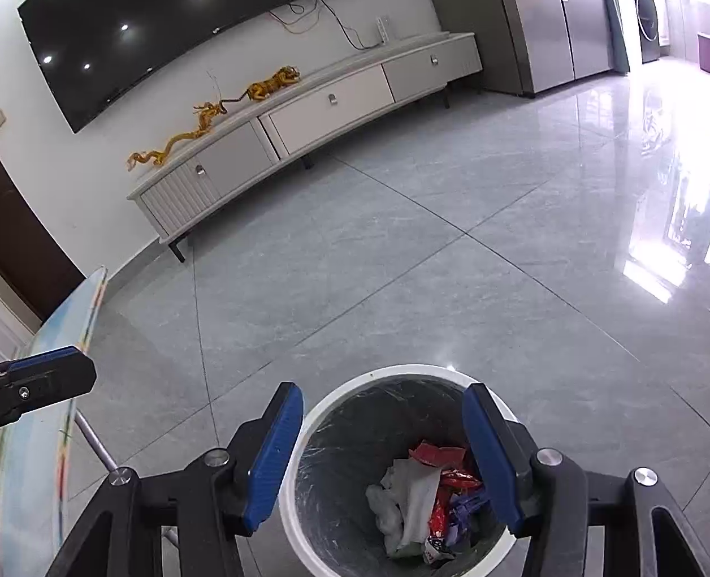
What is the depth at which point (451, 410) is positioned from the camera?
35.4cm

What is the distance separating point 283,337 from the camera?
86.2 cm

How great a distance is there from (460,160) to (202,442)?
119.4cm

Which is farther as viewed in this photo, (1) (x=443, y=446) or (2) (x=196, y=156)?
(2) (x=196, y=156)

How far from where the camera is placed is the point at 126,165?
1.236m

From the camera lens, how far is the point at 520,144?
1109 mm

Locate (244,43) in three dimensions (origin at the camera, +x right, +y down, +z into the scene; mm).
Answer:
(-544, -1152, 1280)

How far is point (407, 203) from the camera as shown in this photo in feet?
3.520

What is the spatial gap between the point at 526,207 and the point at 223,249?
1.122 meters

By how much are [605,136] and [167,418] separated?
1760 mm

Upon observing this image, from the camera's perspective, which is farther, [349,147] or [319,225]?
[349,147]

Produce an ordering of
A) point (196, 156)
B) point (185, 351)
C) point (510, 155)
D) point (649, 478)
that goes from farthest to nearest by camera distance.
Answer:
point (196, 156), point (510, 155), point (185, 351), point (649, 478)

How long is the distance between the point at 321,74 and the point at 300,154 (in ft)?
1.299

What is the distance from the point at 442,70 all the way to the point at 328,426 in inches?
67.70

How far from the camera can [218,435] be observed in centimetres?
71.8

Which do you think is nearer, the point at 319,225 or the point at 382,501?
the point at 382,501

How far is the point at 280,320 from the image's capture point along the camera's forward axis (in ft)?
2.992

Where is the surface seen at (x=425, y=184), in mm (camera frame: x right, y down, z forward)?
(233, -350, 1114)

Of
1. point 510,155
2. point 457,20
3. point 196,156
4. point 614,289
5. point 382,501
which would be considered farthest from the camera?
point 457,20

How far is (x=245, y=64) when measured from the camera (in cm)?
134.3

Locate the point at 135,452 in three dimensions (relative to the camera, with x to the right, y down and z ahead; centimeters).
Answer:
(-64.3, 45.6, 77.1)

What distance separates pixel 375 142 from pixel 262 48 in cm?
74.6

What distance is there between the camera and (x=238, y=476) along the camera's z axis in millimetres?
74
